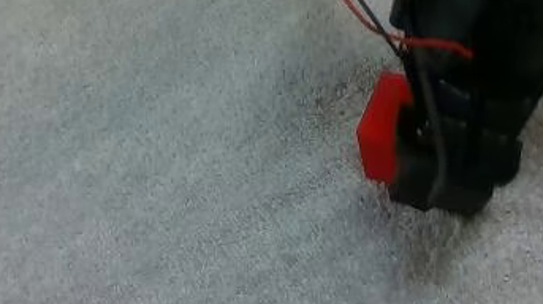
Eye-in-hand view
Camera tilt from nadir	37 deg
